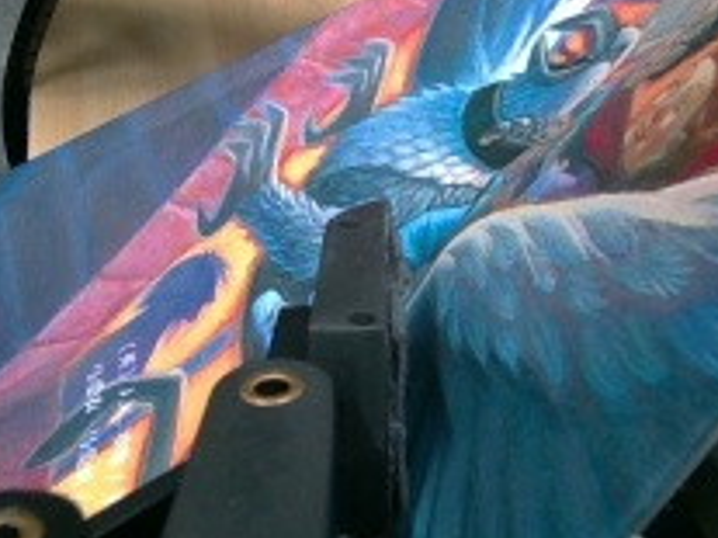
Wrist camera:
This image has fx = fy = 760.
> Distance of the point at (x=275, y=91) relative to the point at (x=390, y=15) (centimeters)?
3.3 cm
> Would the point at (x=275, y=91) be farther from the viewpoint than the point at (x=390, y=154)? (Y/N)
Y
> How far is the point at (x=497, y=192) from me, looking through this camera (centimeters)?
10.2 cm
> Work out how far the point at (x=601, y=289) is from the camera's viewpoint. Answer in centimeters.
7.3 cm
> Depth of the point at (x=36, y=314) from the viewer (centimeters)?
19.2 cm
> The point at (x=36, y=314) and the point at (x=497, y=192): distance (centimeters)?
13.5 cm
